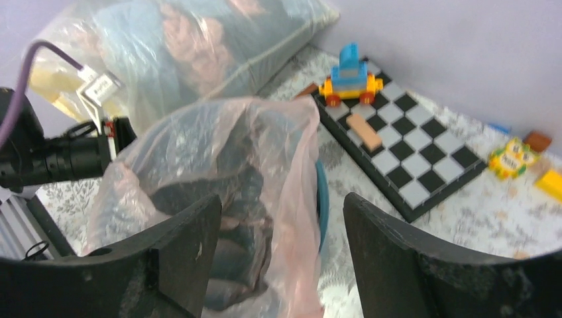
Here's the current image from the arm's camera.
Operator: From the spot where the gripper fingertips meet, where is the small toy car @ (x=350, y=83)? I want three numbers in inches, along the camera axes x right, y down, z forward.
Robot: (4.8, -6.4, 14.8)
